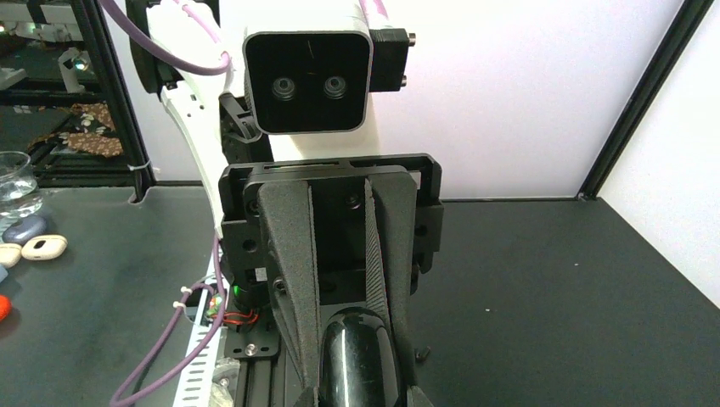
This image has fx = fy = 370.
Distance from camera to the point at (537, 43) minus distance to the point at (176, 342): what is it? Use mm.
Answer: The point at (537, 43) is farther by 185mm.
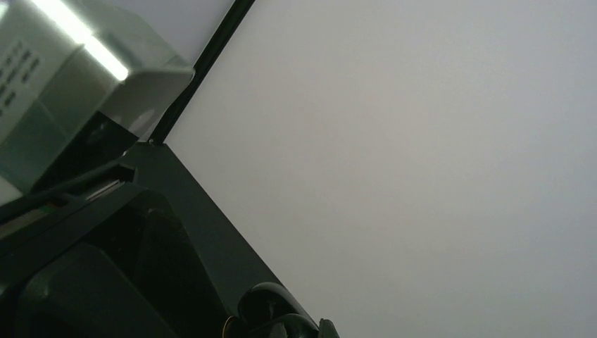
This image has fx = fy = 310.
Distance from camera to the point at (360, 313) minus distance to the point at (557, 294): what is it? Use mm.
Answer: The point at (360, 313) is farther by 144mm.
